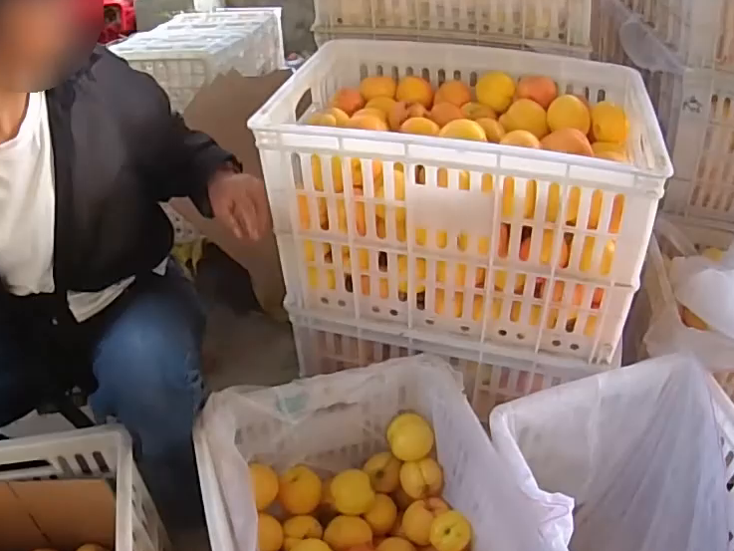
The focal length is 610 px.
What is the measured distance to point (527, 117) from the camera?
0.82 meters

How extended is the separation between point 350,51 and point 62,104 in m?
0.47

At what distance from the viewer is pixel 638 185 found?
61.4 centimetres

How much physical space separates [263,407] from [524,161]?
0.44 m

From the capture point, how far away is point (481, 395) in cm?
87.8

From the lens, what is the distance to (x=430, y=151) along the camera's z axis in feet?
2.20

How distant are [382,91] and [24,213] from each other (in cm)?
55.6

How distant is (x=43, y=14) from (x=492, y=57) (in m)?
0.64

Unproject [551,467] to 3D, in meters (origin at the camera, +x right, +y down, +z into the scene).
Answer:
(0.267, 0.255, 0.798)

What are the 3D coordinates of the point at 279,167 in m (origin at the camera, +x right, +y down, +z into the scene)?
(-0.104, -0.133, 0.737)

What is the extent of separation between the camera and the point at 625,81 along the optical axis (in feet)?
2.72

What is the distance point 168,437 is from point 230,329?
624 millimetres

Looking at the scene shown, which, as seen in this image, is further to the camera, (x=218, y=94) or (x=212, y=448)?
(x=218, y=94)

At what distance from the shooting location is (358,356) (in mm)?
908

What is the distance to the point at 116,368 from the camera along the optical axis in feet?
2.05

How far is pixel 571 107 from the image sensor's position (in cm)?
80.5

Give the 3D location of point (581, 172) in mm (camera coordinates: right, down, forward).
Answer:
(238, -112, 633)

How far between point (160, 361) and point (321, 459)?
1.052ft

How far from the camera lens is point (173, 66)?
123.3cm
